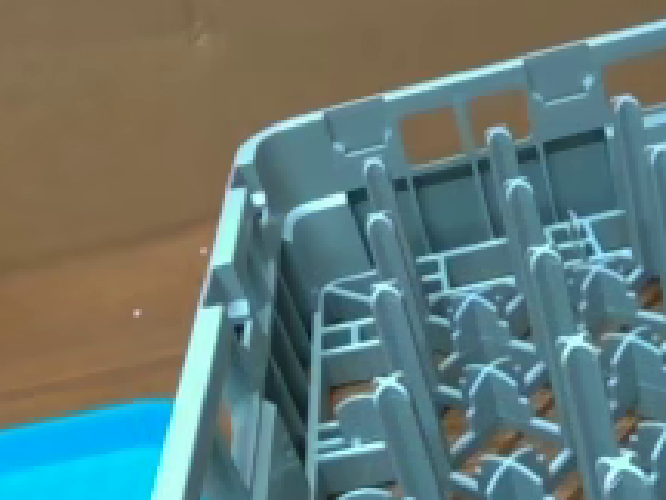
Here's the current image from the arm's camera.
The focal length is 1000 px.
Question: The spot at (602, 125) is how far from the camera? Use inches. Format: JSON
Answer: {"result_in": 18.1}

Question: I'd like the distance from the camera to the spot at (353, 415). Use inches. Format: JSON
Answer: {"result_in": 15.0}

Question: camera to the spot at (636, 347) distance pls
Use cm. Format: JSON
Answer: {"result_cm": 36.5}

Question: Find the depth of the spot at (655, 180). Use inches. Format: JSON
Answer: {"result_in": 15.6}

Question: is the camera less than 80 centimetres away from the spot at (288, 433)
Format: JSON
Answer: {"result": true}

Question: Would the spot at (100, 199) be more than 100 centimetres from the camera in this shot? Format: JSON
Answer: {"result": false}

